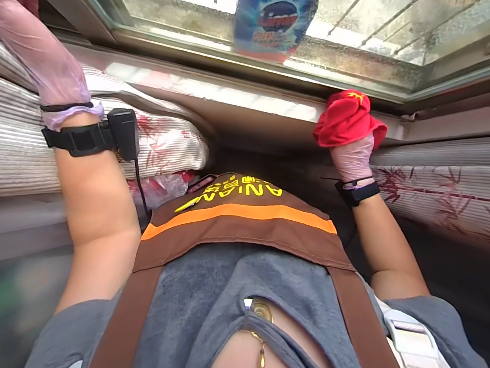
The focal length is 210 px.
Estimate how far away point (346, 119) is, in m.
0.386
